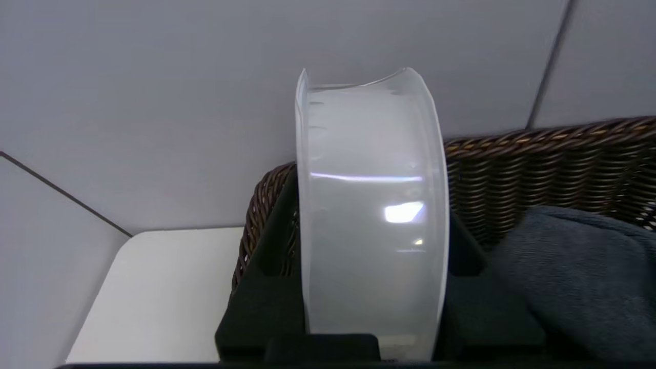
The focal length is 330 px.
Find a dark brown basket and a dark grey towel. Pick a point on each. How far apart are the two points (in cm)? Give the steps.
Dark brown basket: pixel (581, 167), depth ≈ 21.1 cm
Dark grey towel: pixel (575, 258), depth ≈ 14.9 cm
Offset across the image ≈ 6.8 cm
Depth offset = 21.1 - 14.9 = 6.2 cm
Straight-line distance = sqrt(offset across the image^2 + depth offset^2) = sqrt(6.8^2 + 6.2^2) = 9.2 cm
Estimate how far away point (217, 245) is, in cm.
34.4
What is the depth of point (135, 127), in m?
0.239
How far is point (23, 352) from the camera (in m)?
0.278
